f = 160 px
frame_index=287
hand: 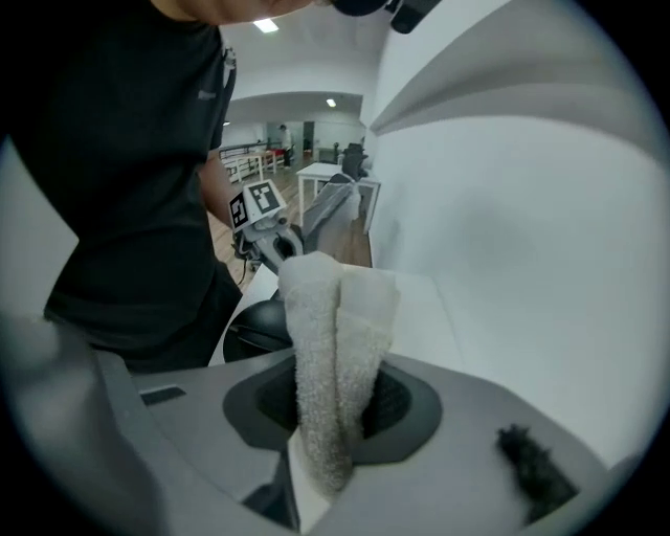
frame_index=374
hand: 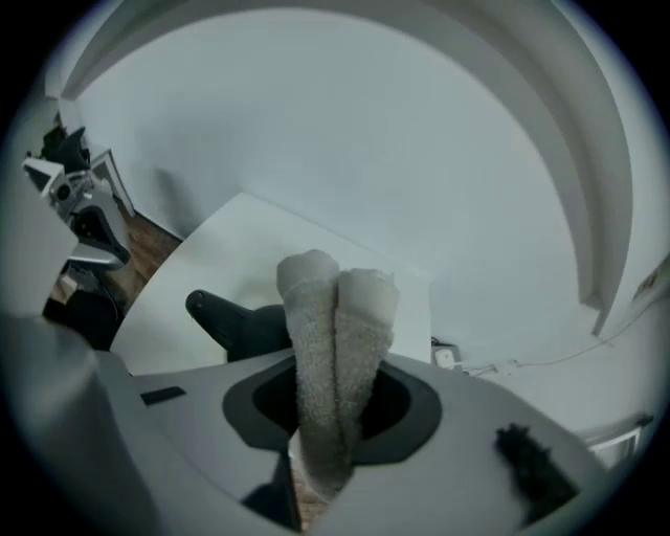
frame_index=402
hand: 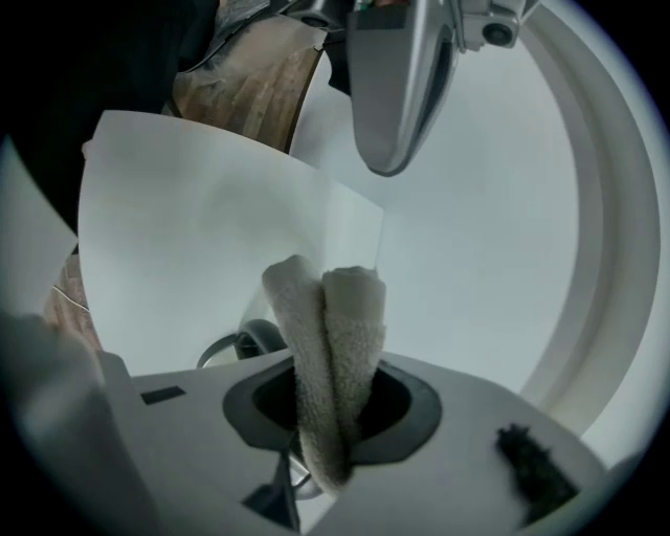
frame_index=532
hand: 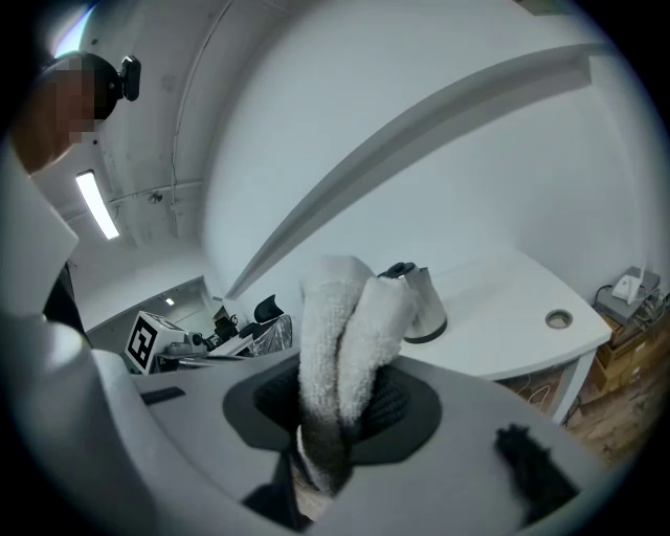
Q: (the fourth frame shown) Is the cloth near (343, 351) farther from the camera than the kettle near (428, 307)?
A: no
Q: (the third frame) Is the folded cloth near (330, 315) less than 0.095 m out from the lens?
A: yes
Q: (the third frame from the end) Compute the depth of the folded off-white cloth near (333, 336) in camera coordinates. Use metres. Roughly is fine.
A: 0.08
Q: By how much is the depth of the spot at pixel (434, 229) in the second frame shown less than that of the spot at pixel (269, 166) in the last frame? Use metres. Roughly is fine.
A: 0.51
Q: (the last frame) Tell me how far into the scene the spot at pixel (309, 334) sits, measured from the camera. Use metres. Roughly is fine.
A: 0.08
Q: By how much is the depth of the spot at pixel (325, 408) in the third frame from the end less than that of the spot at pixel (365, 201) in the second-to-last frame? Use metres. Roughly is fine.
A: 0.34
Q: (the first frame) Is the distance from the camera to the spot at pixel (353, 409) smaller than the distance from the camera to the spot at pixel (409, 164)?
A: yes
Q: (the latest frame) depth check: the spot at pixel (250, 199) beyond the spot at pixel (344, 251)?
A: yes
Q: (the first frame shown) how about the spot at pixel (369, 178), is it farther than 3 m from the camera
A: no
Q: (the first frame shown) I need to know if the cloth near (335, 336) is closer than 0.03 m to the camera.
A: no
